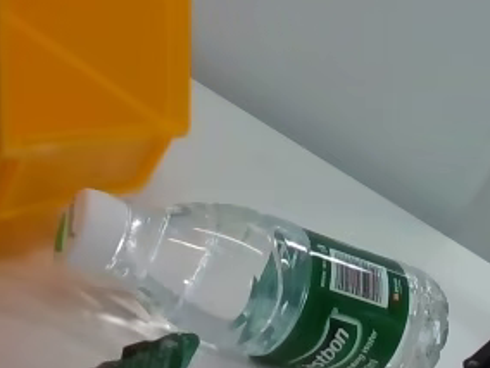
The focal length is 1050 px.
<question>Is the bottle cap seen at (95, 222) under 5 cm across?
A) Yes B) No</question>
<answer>A) Yes</answer>
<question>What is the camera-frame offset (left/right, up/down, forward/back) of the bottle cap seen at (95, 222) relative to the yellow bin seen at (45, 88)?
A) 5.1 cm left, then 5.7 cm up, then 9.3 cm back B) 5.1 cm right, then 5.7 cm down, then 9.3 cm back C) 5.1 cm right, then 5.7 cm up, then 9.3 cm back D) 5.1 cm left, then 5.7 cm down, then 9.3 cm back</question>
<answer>B) 5.1 cm right, then 5.7 cm down, then 9.3 cm back</answer>
